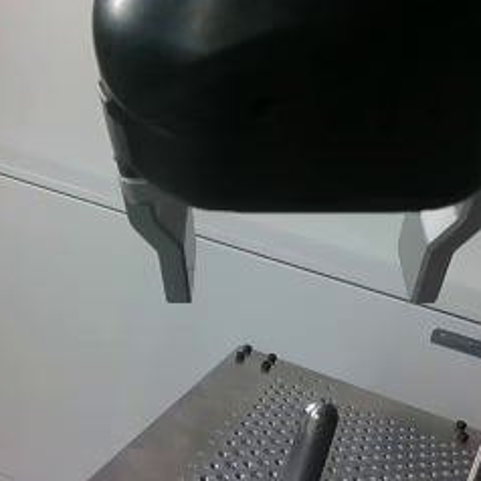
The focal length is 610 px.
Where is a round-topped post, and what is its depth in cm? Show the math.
Position in the image: (310, 441)
Edge pixels: (297, 437), (327, 447)
Size in pixels = √((327 − 297)² + (447 − 437)²) = 32 px
Real size ≈ 1.0 cm
Distance = focal length × real size ÷ size in pixels = 610 × 1.0 ÷ 32 = 19.1 cm
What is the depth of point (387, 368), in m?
1.144
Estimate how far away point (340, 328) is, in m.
1.155
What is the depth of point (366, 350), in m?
1.149
